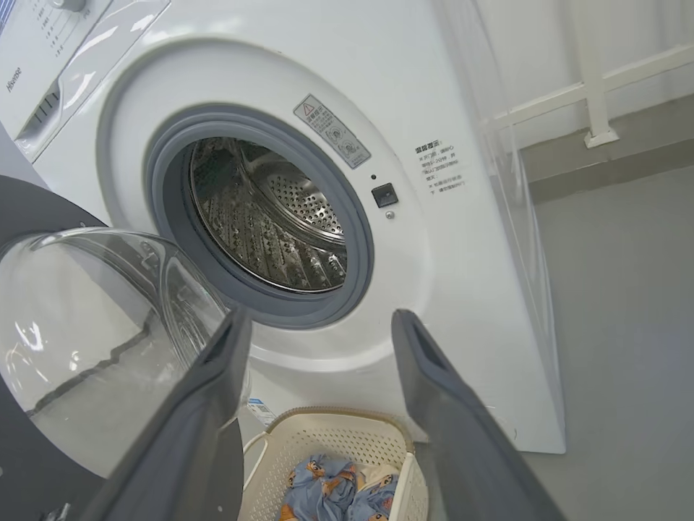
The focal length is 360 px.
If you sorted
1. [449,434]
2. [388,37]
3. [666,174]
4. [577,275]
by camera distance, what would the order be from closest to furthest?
1. [449,434]
2. [388,37]
3. [577,275]
4. [666,174]

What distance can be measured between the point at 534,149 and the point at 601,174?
24.1cm

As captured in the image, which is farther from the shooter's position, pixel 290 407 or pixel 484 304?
pixel 290 407

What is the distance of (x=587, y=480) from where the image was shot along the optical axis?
1.614 feet

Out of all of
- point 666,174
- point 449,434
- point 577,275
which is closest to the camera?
point 449,434

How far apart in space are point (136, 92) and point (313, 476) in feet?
2.004

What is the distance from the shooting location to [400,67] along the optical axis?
26.8 cm

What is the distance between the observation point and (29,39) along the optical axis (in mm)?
359

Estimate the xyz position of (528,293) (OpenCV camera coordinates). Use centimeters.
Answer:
(18.3, 3.3, 38.4)

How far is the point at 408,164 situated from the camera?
313 millimetres

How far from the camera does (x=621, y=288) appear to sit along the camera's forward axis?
715 millimetres

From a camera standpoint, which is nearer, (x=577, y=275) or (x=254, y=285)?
(x=254, y=285)

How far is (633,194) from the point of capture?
914 mm

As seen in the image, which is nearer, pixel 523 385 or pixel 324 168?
pixel 324 168

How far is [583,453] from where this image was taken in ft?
1.703

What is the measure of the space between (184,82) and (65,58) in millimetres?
159

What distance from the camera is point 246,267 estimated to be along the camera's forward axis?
59.8cm

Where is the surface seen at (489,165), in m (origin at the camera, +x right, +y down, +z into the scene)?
(0.116, -0.078, 0.306)

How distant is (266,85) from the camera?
1.051 feet

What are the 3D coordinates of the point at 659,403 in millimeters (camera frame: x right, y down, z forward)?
(436, 200, 530)

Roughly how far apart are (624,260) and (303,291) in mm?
657

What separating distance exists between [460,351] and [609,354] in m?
0.353

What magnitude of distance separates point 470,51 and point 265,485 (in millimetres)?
665
